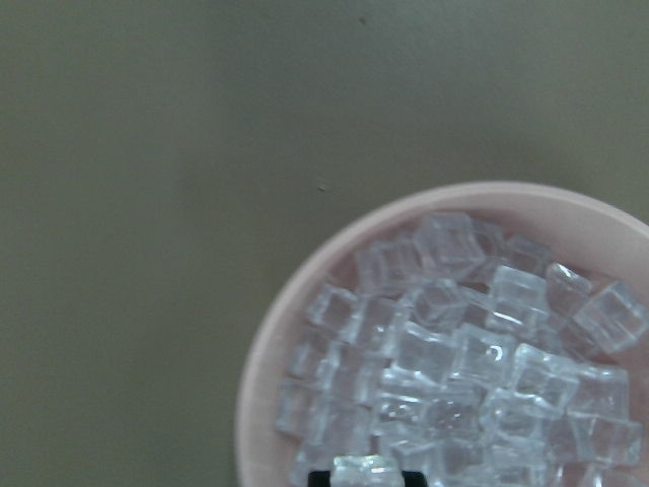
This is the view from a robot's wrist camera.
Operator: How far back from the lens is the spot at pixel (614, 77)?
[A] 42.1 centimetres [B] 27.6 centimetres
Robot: [B]
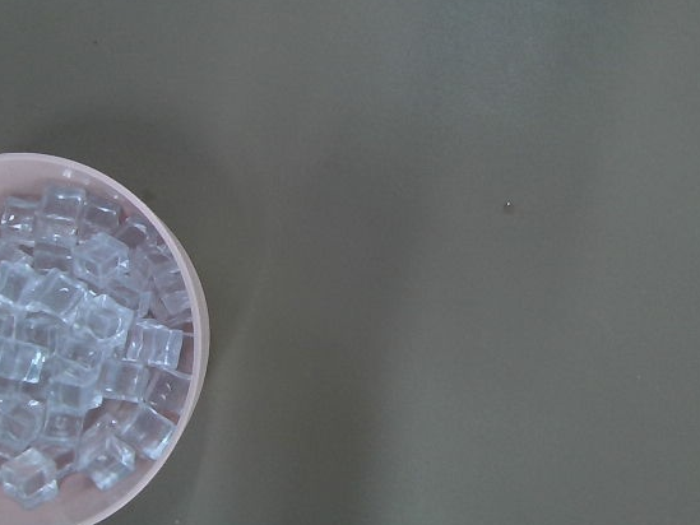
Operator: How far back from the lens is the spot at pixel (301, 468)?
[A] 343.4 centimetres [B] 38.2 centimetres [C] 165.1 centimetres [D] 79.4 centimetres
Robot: [B]
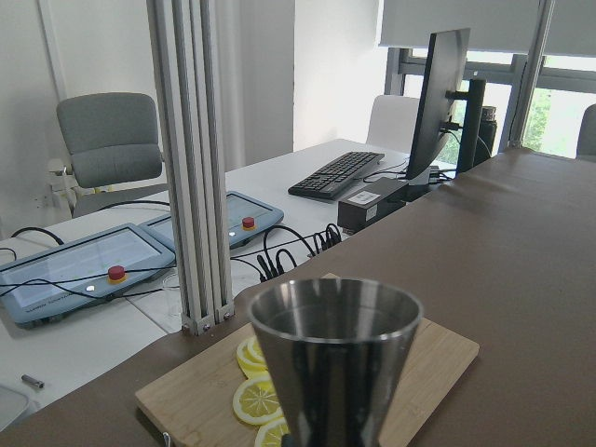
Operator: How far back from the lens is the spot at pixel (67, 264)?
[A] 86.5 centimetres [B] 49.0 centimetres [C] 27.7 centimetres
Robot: [A]
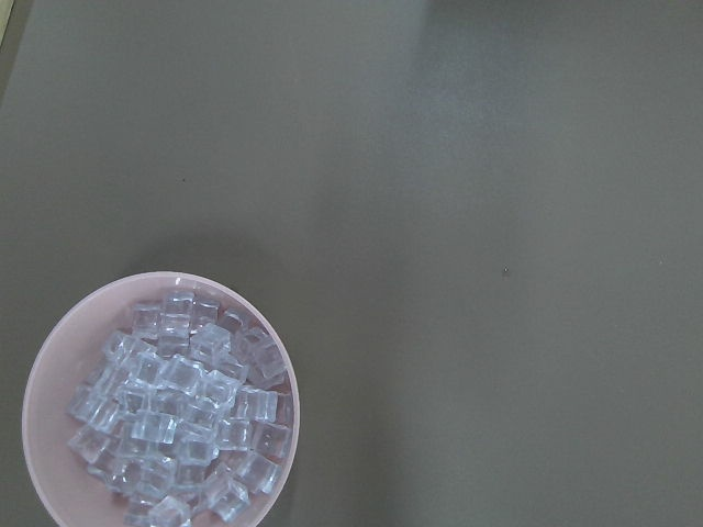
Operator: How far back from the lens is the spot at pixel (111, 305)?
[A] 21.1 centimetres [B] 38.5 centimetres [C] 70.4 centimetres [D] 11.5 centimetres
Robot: [B]
